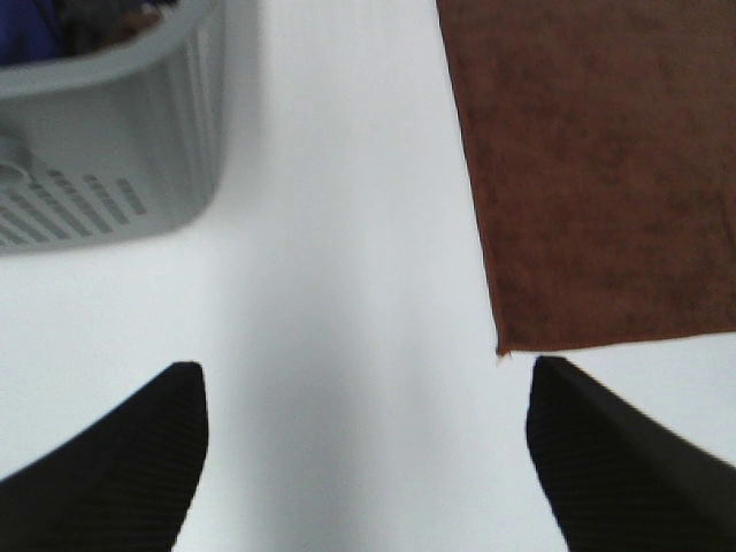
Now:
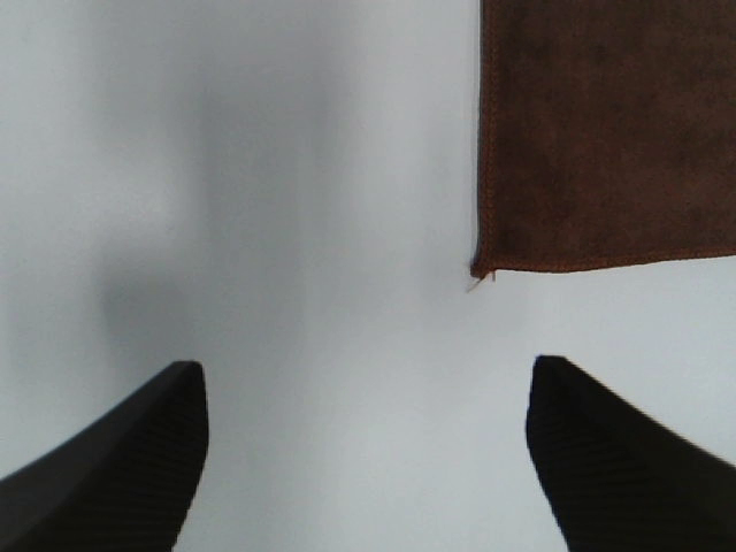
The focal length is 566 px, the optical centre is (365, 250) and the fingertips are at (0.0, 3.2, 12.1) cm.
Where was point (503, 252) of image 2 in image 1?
[512, 341]
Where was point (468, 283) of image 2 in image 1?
[495, 361]
